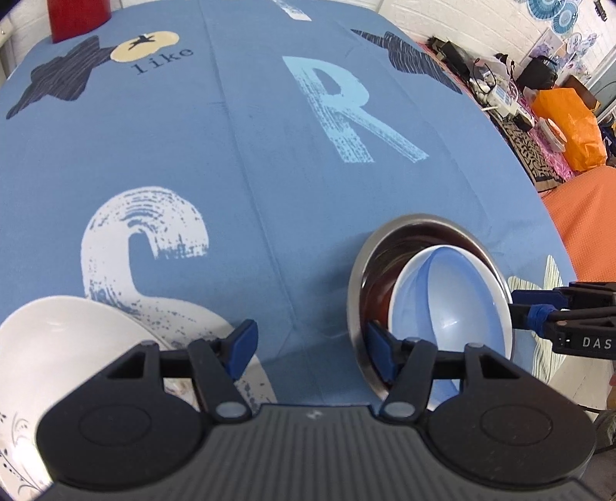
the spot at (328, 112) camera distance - 28.6 centimeters.
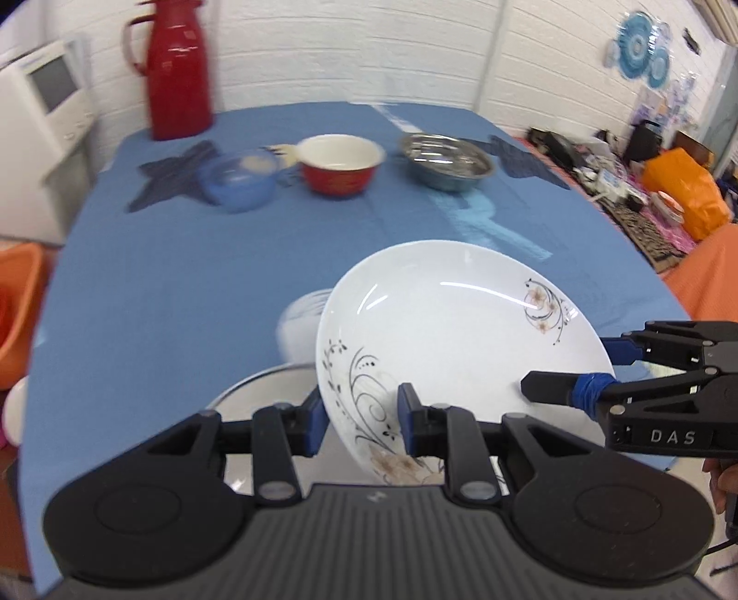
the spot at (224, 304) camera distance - 29.4 centimeters.
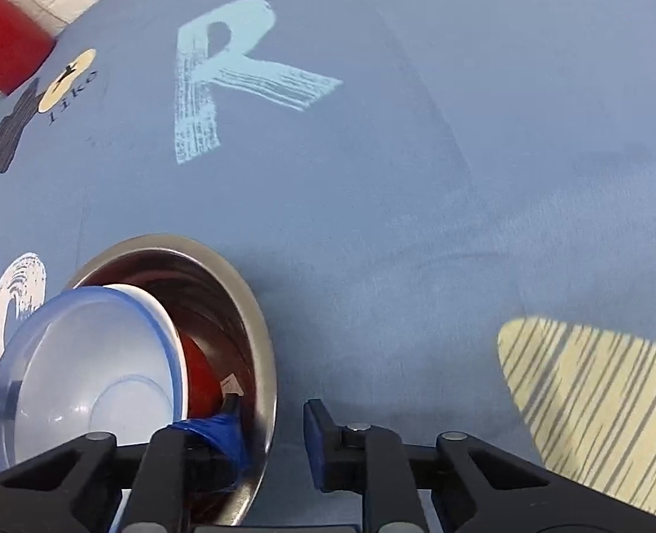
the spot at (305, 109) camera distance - 24.4 centimeters.
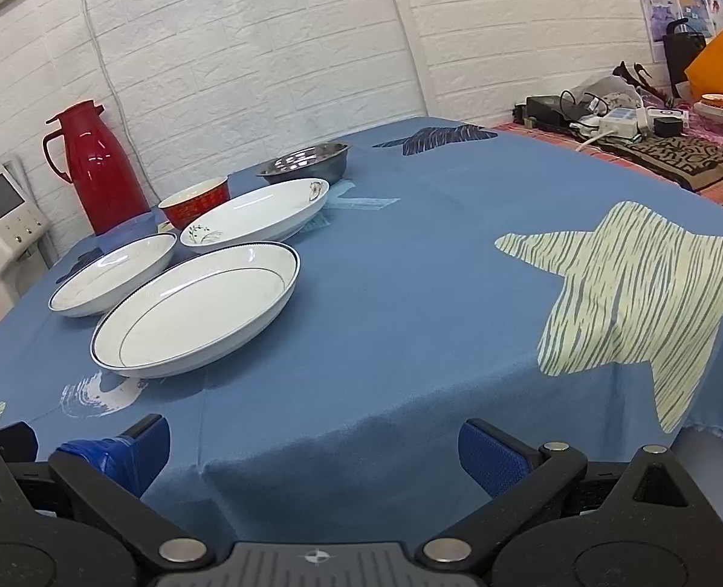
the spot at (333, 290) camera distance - 34.3 centimeters.
